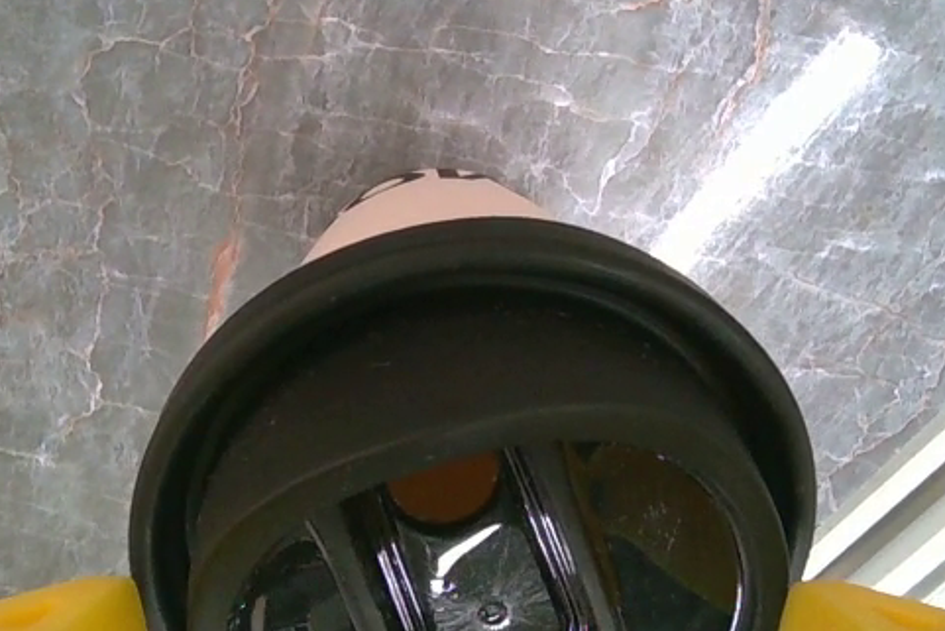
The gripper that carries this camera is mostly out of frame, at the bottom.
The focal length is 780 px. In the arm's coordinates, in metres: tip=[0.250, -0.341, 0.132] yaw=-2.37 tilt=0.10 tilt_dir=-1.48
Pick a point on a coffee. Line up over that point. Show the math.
Coffee: at (470, 443)
Spot straight below the gripper: (460, 612)
Offset right in the image ≈ 0.001 m
Offset up in the image ≈ 0.030 m
Image right, in the arm's axes = (cos(yaw), sin(yaw)) = (cos(-2.37), sin(-2.37)) = (-0.717, -0.697)
Image up, in the arm's axes = (-sin(yaw), cos(yaw)) = (0.697, -0.717)
Move = offset right * image right + offset up * image up = 0.001 * (-0.717, -0.697) + 0.030 * (0.697, -0.717) = (0.020, -0.022) m
Target = tip + move = (0.250, -0.341) + (0.020, -0.022) = (0.270, -0.363) m
Distance to move = sqrt(0.020^2 + (-0.022)^2) = 0.030 m
Lined up to begin with (within 0.02 m)? 0.030 >= 0.02, so no
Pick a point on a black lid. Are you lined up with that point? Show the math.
Black lid: at (244, 443)
Spot straight below the gripper: (460, 612)
Offset right in the image ≈ -0.023 m
Offset up in the image ≈ 0.024 m
Image right, in the arm's axes = (cos(yaw), sin(yaw)) = (cos(-2.37), sin(-2.37)) = (-0.717, -0.697)
Image up, in the arm's axes = (-sin(yaw), cos(yaw)) = (0.697, -0.717)
Move = offset right * image right + offset up * image up = -0.023 * (-0.717, -0.697) + 0.024 * (0.697, -0.717) = (0.033, -0.001) m
Target = tip + move = (0.250, -0.341) + (0.033, -0.001) = (0.283, -0.342) m
Distance to move = sqrt(0.033^2 + (-0.001)^2) = 0.033 m
Lined up (within 0.02 m)? 0.033 >= 0.02, so no
